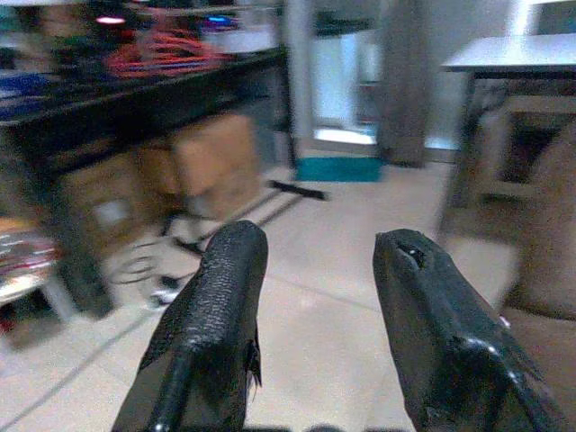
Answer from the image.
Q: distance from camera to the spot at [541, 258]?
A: 23.3 inches
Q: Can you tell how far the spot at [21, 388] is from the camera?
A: 39.5 inches
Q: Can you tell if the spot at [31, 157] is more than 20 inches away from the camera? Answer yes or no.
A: Yes
